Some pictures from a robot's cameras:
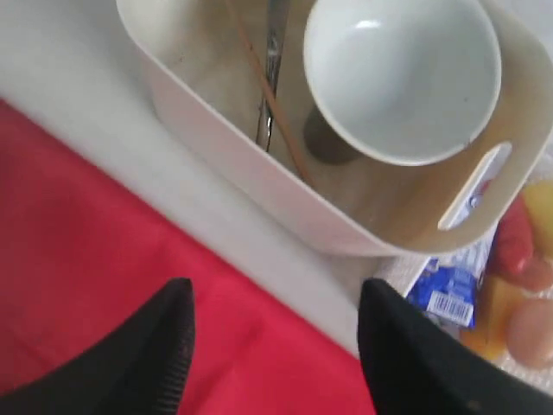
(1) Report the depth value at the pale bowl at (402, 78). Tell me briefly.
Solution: Close to 11.3 in.
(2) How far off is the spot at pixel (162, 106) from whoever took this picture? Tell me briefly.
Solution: The spot at pixel (162, 106) sits about 11.3 in away.
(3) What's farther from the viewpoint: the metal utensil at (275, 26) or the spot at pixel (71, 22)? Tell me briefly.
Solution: Farther: the spot at pixel (71, 22)
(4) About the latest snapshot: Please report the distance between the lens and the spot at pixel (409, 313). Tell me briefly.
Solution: It's about 3.8 in away.
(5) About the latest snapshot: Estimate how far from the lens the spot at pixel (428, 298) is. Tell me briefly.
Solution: 12.2 in or so.
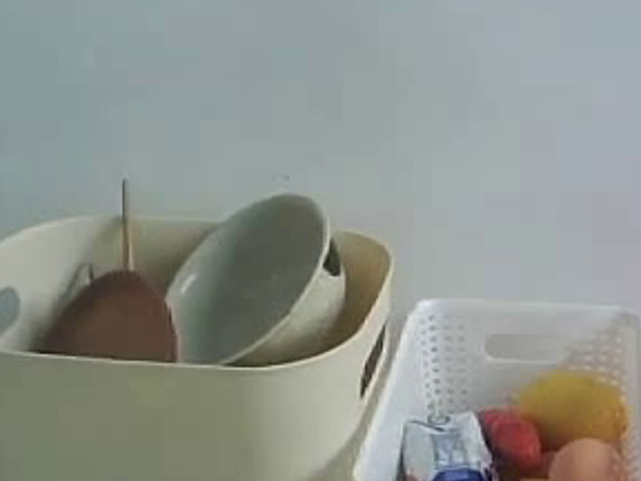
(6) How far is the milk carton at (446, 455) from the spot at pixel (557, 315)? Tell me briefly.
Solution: Approximately 5.4 in.
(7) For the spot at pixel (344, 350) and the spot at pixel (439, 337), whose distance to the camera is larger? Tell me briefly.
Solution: The spot at pixel (439, 337) is the farther one.
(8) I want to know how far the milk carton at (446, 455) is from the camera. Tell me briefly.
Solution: Roughly 23.9 in.
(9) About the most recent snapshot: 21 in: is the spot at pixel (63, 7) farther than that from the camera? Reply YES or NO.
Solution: YES
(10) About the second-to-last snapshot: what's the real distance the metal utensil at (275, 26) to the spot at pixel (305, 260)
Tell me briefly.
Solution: They're about 7.2 in apart.
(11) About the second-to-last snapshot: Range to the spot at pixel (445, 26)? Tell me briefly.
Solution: It's 10.6 in away.
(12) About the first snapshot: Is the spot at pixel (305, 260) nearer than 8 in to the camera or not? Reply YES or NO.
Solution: NO
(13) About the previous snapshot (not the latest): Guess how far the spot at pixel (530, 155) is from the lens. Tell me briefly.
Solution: 9.7 in, roughly.
